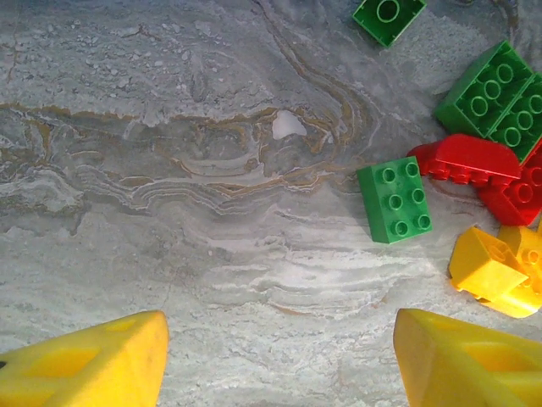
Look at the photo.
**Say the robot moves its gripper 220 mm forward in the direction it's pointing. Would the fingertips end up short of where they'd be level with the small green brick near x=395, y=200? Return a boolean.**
False

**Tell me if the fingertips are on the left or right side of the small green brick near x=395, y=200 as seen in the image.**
Left.

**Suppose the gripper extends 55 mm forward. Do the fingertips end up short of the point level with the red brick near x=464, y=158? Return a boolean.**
True

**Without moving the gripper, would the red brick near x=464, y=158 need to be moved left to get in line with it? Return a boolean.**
True

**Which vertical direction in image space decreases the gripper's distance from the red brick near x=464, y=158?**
Up.

